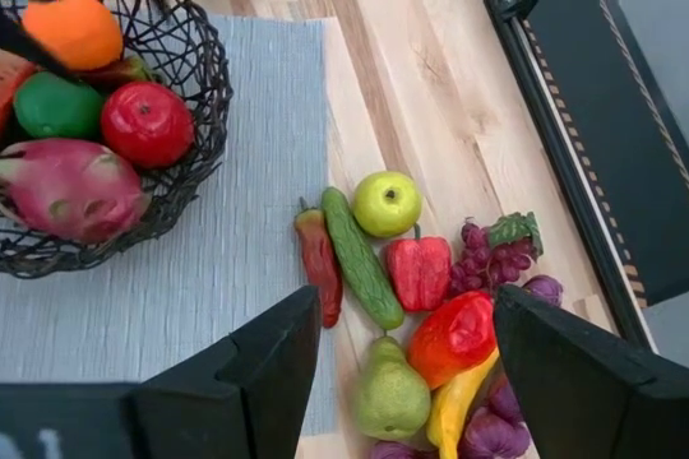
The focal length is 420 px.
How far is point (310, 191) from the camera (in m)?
0.476
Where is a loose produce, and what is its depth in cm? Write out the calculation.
Location: (396, 313)
Edge pixels: (326, 188), (389, 330)
Span in the image = √((389 − 326)² + (330 − 188)²) = 155 px
Actual span ≈ 16.4 cm
Distance = focal length × actual span / span in the image = 420 × 16.4 / 155 = 44.4 cm
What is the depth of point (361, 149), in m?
0.503
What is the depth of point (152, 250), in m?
0.425
